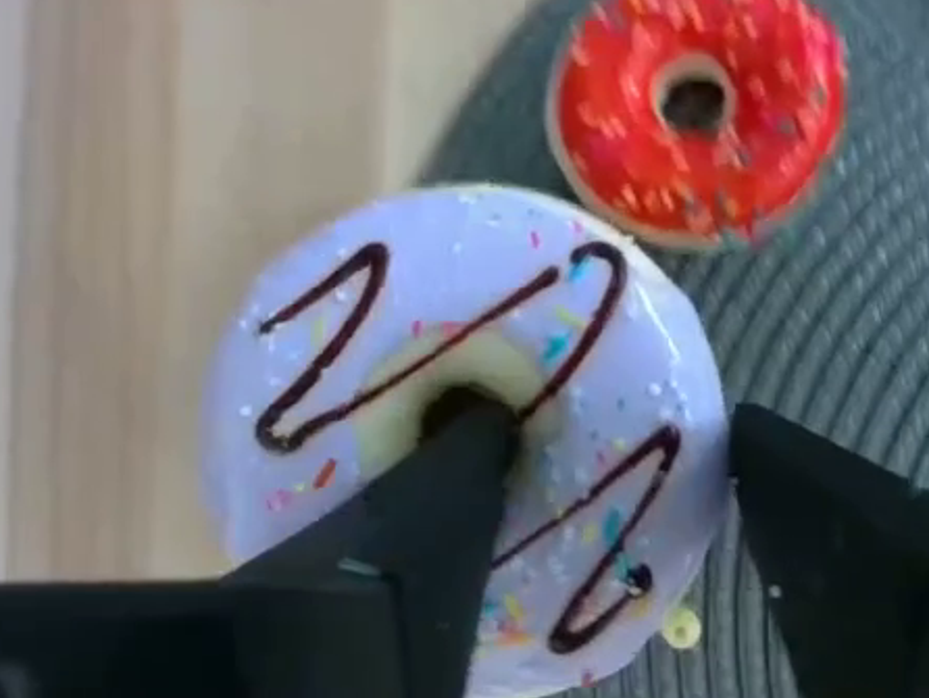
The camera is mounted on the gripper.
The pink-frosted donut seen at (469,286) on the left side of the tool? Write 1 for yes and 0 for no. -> 1
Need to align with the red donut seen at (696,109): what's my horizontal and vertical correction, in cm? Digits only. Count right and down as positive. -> (+1.0, -5.1)
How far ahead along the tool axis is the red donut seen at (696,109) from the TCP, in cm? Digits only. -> 1.6
